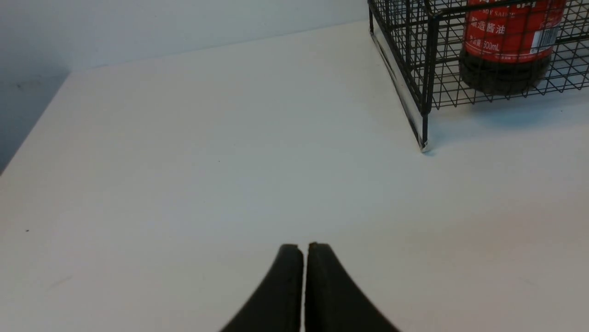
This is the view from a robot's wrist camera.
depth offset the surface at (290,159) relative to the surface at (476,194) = 6 cm
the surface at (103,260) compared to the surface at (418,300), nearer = the surface at (418,300)
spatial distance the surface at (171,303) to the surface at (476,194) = 23 cm
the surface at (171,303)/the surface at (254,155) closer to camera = the surface at (171,303)
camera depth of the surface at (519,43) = 30 cm
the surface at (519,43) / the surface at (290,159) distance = 20 cm
